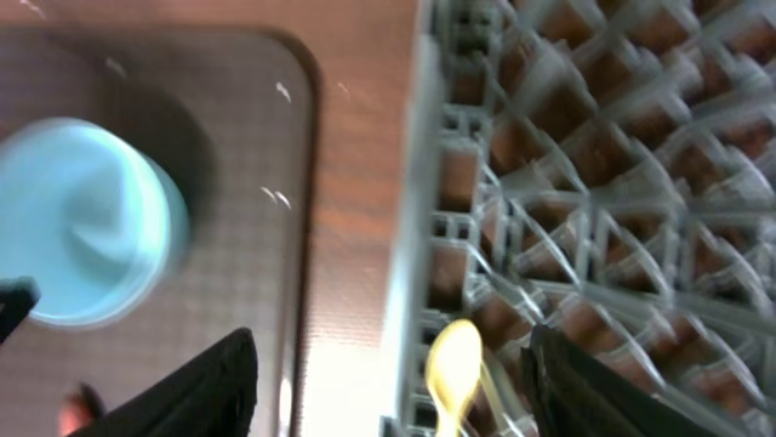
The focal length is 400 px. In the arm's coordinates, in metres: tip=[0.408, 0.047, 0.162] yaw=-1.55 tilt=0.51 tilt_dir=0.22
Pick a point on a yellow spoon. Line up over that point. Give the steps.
Yellow spoon: at (454, 362)
Going straight down, the gripper lands at: (402, 313)
Error right in the image ≈ 0.024 m
Error up in the image ≈ -0.039 m
Image right, in the arm's axes = (cos(yaw), sin(yaw)) = (cos(-1.55), sin(-1.55)) = (0.021, -1.000)
Image up, in the arm's axes = (-sin(yaw), cos(yaw)) = (1.000, 0.021)
Move = error right × image right + error up × image up = 0.024 × (0.021, -1.000) + (-0.039) × (1.000, 0.021) = (-0.038, -0.025) m
Goal = tip + move = (0.408, 0.047) + (-0.038, -0.025) = (0.370, 0.022) m
Length of the move = √((-0.038)² + (-0.025)²) = 0.045 m
Lined up before moving (within 0.02 m)? 0.045 ≥ 0.02, so no
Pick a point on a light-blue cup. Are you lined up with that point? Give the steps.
Light-blue cup: at (95, 219)
Going straight down, the gripper lands at: (402, 313)
Error right in the image ≈ -0.230 m
Error up in the image ≈ 0.045 m
Image right, in the arm's axes = (cos(yaw), sin(yaw)) = (cos(-1.55), sin(-1.55)) = (0.021, -1.000)
Image up, in the arm's axes = (-sin(yaw), cos(yaw)) = (1.000, 0.021)
Move = error right × image right + error up × image up = -0.230 × (0.021, -1.000) + 0.045 × (1.000, 0.021) = (0.040, 0.231) m
Goal = tip + move = (0.408, 0.047) + (0.040, 0.231) = (0.448, 0.278) m
Length of the move = √(0.040² + 0.231²) = 0.234 m
Lined up (within 0.02 m)? 0.234 ≥ 0.02, so no
